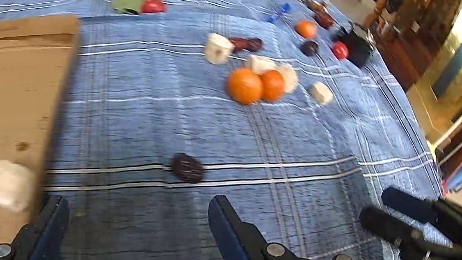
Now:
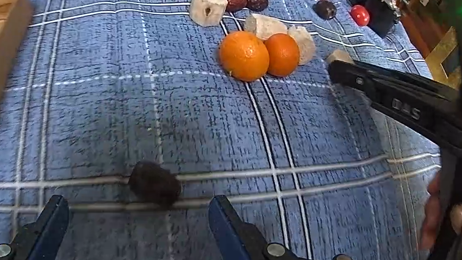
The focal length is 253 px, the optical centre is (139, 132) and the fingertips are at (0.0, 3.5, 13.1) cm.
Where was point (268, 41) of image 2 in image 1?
[262, 75]
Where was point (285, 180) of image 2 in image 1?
[275, 172]
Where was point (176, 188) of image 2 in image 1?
[202, 171]
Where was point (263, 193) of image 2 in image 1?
[260, 179]
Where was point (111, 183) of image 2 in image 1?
[157, 169]
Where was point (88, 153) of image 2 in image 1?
[139, 149]
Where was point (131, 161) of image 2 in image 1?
[169, 155]
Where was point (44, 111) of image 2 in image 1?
[101, 119]
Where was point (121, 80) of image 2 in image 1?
[157, 101]
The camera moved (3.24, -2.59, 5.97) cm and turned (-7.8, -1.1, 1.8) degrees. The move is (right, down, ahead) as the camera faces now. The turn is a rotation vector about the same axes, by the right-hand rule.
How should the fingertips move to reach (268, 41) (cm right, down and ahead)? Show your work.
Same point in image 1: (262, 75)
Lens distortion: too large to triangulate
Depth by eye ≈ 15.7 cm
Right of the camera ≈ 9.3 cm
Down from the camera ≈ -6.5 cm
Offset = (right, down, depth) - fingertips = (9.3, -6.5, 15.7) - (0.0, 3.5, 13.1) = (9.3, -10.0, 2.6) cm
Is that point where the fingertips would close? no
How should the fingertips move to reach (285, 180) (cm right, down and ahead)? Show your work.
Same point in image 1: (275, 172)
Lens distortion: large, but it has little effect on this depth
Without the rotation = (275, 172) rotated by (7.8, 1.1, -1.8) degrees = (280, 133)
Disparity in y = 133 - 180 = -47 px
Pixels from centre = 133 - 132 = 1 px
Depth = (focal length × move down - pixels from centre × move ahead) / disparity = (253 × (-2.59) - 1 × 5.97) / (-47) = (-655.27 - 5.97) / (-47) = -661.24 / (-47) = 14.1 cm
Right of the camera ≈ 9.4 cm
Down from the camera ≈ 3.1 cm
Offset = (right, down, depth) - fingertips = (9.4, 3.1, 14.1) - (0.0, 3.5, 13.1) = (9.4, -0.4, 1.0) cm
Is that point where the fingertips would close? no
